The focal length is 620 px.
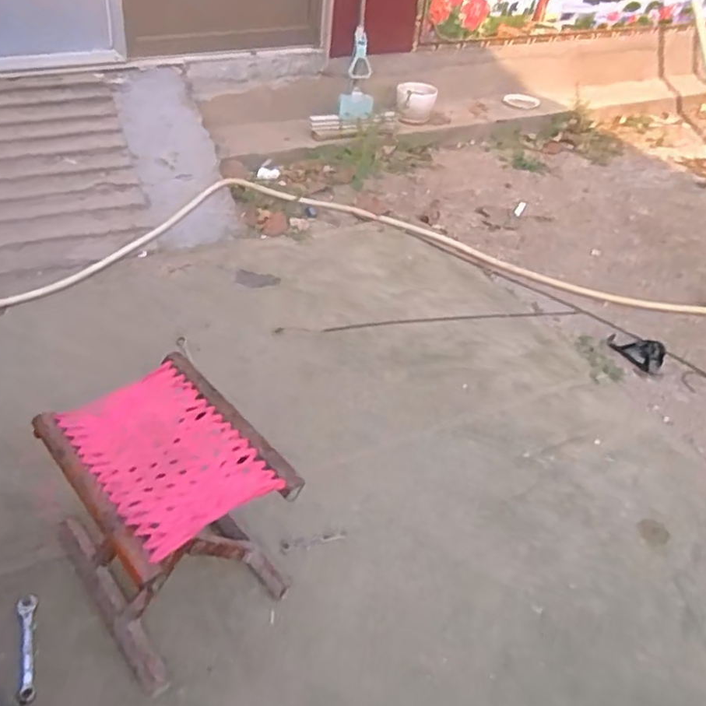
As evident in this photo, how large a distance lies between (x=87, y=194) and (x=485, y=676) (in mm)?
1589

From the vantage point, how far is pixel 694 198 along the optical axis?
7.324 ft

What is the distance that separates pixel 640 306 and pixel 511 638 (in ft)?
3.389

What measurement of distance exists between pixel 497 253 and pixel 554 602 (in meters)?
1.104

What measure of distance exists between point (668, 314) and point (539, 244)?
0.437 m

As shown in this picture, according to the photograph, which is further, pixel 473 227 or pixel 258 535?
pixel 473 227

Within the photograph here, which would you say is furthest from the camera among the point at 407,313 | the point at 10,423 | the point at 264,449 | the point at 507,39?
the point at 507,39

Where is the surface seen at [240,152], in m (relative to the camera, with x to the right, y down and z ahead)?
(-0.459, -0.814, 2.399)

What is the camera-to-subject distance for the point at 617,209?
2.149 meters

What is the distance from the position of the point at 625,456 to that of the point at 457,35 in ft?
6.342

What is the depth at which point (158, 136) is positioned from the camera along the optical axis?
1.998 m

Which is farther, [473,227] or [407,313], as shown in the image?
[473,227]

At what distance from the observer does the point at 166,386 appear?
38.55 inches

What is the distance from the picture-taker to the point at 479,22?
2.510 metres

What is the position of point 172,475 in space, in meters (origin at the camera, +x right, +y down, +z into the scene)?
(-0.252, 0.166, 0.860)

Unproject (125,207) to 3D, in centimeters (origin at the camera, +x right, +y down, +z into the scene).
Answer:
(-70.5, -45.2, 180.9)

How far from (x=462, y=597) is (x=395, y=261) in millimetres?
972

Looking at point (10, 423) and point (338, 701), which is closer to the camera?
point (338, 701)

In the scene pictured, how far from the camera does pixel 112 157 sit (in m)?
1.892

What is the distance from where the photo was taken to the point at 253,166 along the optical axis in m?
2.272

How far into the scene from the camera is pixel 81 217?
5.705 ft

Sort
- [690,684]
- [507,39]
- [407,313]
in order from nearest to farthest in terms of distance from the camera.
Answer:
[690,684] → [407,313] → [507,39]

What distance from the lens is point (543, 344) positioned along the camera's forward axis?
63.83 inches
